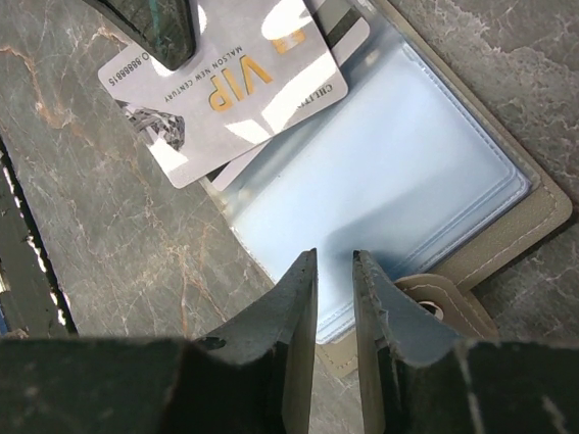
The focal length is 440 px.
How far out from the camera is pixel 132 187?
0.733 ft

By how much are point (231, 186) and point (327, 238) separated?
0.044m

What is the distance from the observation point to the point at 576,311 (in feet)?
0.398

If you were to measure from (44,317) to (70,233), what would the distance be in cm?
6.0

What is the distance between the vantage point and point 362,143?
0.146m

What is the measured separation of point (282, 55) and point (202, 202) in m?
0.078

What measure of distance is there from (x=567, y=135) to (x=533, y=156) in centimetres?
1.1

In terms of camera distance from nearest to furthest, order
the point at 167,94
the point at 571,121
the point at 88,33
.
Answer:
the point at 571,121, the point at 167,94, the point at 88,33

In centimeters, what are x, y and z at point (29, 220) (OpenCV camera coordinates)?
(-15.1, 0.2, 27.6)

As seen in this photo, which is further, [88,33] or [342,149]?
[88,33]

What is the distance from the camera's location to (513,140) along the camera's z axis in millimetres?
125

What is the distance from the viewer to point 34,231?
0.899 feet

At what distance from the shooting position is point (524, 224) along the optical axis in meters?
0.124

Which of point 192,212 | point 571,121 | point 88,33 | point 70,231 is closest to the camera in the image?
point 571,121

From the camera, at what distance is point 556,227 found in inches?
4.75

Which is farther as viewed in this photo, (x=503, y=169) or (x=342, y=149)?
(x=342, y=149)

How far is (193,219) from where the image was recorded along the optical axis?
0.203m

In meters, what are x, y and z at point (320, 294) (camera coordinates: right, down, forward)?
(0.012, 0.028, 0.163)

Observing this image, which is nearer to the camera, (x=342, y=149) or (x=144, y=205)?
(x=342, y=149)

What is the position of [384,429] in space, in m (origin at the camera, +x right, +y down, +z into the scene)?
(0.013, 0.029, 0.060)

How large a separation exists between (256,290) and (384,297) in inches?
3.80

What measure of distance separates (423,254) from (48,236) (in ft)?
0.719

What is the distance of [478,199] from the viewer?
0.129 metres
